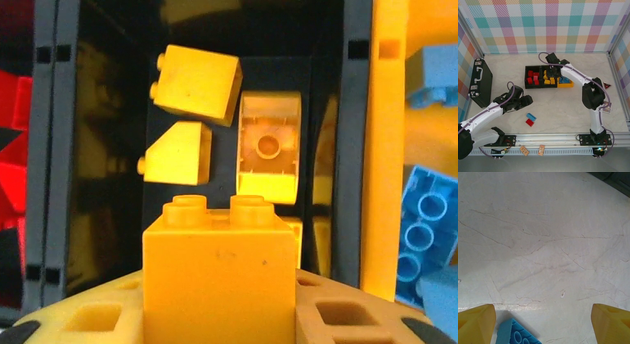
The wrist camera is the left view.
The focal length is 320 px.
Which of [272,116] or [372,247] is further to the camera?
[272,116]

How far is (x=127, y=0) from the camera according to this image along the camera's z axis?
12.9cm

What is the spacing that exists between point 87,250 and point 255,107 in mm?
107

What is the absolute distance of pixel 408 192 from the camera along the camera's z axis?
0.164 m

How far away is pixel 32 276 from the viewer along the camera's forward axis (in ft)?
0.415

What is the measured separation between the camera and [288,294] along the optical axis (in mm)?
66

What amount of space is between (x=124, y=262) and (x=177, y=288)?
123 millimetres

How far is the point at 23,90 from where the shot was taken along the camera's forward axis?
18.5 cm

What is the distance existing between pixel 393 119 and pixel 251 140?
0.074m

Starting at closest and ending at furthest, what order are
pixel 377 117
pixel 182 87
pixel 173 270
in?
pixel 173 270, pixel 377 117, pixel 182 87

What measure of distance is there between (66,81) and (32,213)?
0.055m

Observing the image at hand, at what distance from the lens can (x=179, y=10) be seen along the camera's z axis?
5.35 inches

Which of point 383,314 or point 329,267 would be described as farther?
point 329,267

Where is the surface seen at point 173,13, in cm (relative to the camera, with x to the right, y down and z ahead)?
(-2.5, -7.0, 13.9)

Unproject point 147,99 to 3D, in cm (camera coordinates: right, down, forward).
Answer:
(-5.1, -4.5, 19.4)

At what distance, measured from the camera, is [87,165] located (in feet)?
0.444

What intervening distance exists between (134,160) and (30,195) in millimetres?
65

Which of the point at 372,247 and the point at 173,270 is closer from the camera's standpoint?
the point at 173,270

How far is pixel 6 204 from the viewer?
18.9 cm

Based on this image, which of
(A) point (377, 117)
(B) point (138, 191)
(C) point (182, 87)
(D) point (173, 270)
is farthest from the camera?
(B) point (138, 191)

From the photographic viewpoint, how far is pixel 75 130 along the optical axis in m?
0.126

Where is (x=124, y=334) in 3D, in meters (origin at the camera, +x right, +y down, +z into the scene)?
(-0.019, 0.030, 0.058)
